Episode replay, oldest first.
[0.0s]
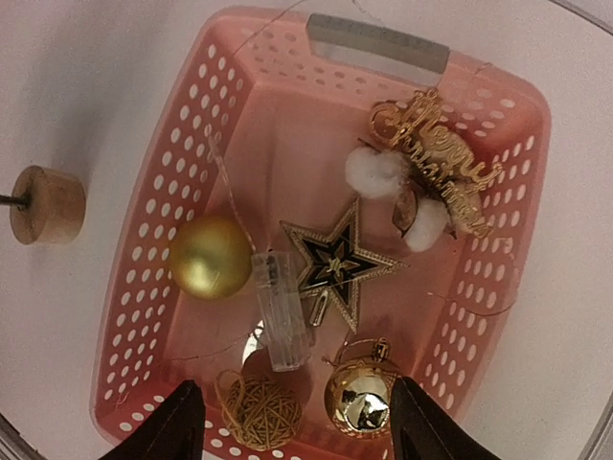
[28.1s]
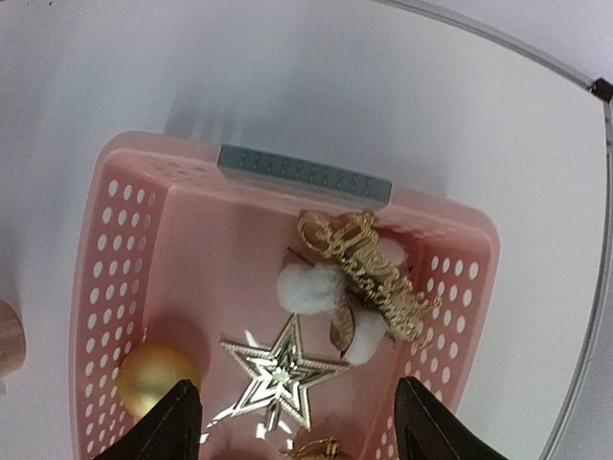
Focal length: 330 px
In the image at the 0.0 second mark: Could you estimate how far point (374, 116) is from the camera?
Depth: 22.4 cm.
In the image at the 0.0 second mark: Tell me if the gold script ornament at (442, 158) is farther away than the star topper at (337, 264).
no
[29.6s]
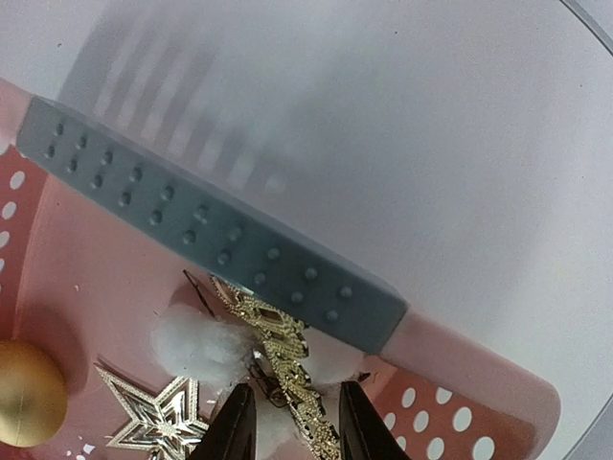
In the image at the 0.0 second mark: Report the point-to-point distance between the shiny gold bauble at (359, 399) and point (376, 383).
Around 1.5 cm, point to point.
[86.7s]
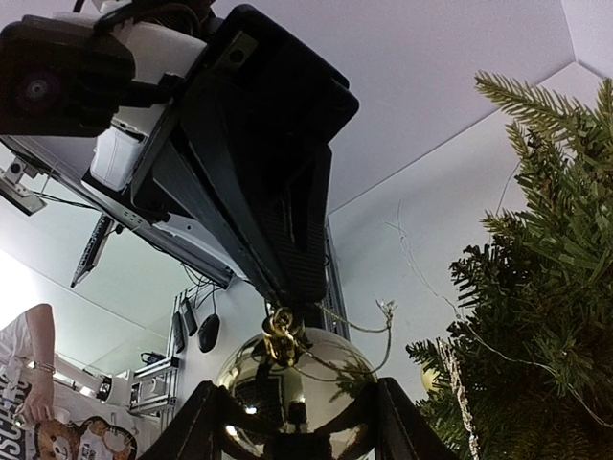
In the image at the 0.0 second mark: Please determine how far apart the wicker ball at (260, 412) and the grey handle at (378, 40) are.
About 22.8 cm apart.
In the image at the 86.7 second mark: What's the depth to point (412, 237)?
58.5 cm or so.
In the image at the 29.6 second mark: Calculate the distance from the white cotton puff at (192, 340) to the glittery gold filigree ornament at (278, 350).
roughly 4.6 cm
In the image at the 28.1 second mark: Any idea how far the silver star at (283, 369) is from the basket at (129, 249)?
That's roughly 13.2 cm.
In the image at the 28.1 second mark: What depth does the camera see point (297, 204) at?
Roughly 19.9 cm.
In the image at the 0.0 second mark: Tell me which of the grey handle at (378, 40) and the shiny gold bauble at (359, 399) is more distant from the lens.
The shiny gold bauble, by depth.
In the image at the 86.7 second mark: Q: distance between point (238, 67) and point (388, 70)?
That's roughly 50.9 cm.
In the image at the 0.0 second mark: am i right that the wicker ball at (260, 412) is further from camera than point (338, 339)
no
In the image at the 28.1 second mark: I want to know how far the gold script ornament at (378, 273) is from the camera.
Depth: 19.6 cm.
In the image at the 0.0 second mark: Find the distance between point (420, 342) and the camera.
Point (420, 342) sits about 21.8 cm away.
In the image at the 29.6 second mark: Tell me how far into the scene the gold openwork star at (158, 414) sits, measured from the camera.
About 14.2 cm from the camera.
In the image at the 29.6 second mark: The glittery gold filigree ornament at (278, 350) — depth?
It's about 11.5 cm away.
